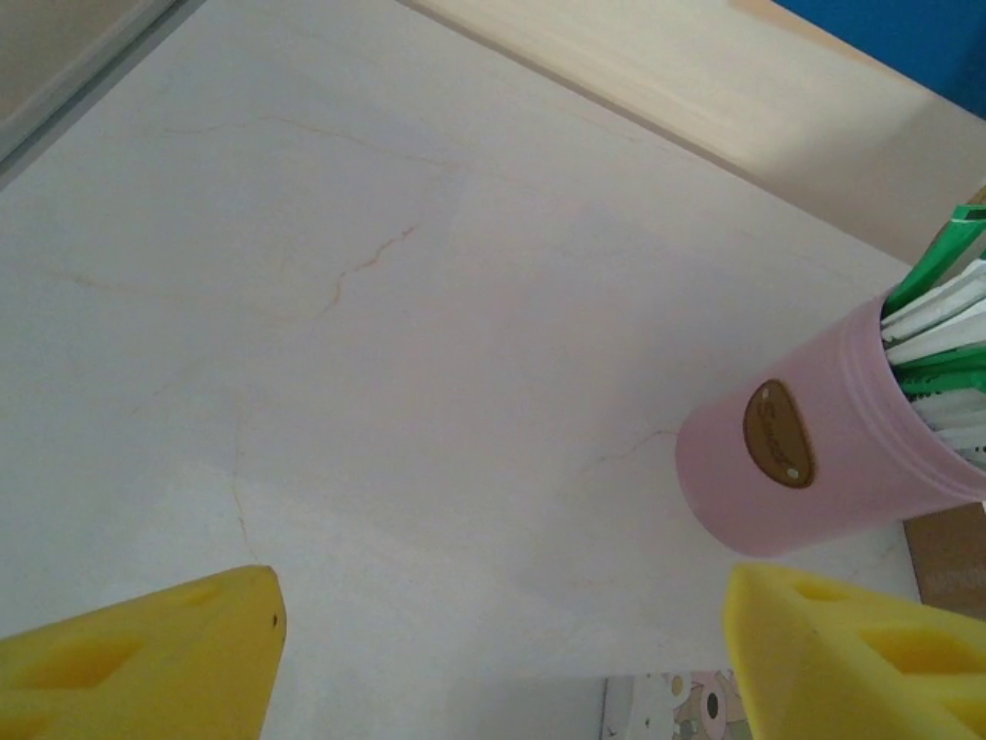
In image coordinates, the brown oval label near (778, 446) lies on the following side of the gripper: right.
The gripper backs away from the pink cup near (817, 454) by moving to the left.
